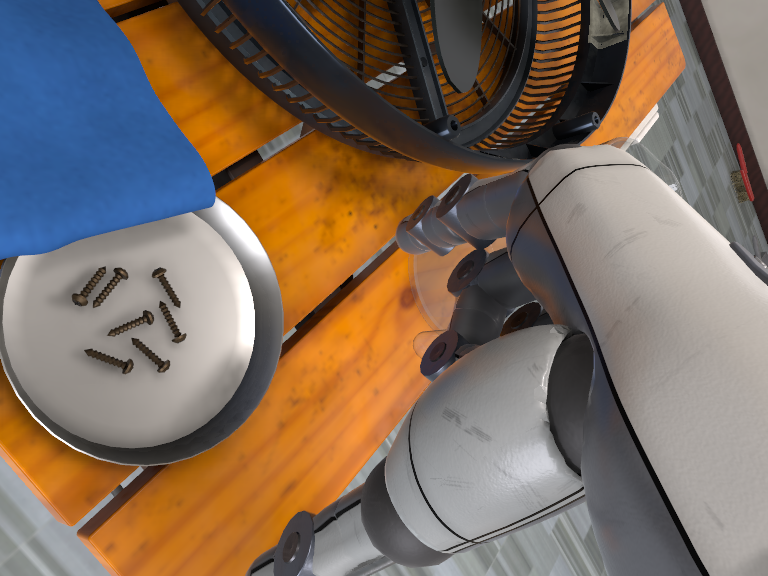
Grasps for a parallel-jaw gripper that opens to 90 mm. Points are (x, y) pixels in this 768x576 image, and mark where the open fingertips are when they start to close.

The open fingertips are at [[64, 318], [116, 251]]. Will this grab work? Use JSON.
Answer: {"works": true}

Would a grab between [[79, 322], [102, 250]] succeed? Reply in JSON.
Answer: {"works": true}

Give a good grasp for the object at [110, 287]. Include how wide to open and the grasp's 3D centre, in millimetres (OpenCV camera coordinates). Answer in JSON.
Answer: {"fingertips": [[60, 320], [125, 254]], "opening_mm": 43, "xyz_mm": [-134, -1, 301]}

